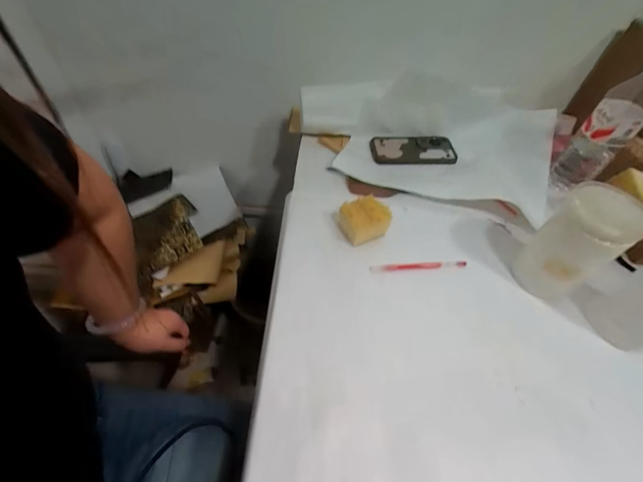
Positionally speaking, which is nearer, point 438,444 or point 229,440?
point 438,444

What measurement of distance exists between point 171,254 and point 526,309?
750 millimetres

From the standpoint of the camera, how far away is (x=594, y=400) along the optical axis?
14.54 inches

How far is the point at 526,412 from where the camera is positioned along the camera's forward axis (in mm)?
368

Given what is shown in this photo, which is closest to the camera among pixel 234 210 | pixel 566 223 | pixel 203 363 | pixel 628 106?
pixel 566 223

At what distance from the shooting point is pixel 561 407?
36.9 centimetres

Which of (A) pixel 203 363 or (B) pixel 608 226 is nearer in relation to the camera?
(B) pixel 608 226

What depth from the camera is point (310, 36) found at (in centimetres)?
36.6

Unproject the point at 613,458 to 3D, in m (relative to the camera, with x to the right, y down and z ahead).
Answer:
(0.302, 0.224, 0.336)

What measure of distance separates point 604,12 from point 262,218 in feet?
2.86

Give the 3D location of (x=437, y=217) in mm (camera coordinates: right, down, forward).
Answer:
(193, -39, 543)

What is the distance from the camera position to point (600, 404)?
367mm

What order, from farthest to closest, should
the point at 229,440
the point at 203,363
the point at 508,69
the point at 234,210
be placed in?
the point at 203,363
the point at 234,210
the point at 508,69
the point at 229,440

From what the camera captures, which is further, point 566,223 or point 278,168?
point 278,168

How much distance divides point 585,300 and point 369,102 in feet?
1.61

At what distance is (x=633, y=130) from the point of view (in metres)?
0.52

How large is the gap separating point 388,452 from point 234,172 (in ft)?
2.74

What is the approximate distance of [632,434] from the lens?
348mm

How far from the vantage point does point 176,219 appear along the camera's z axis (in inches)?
31.62

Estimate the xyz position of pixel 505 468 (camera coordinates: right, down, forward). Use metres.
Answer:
(0.191, 0.237, 0.338)

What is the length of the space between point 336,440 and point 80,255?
0.35 metres

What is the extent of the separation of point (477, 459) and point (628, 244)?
11.56 inches

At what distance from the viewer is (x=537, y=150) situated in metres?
0.67
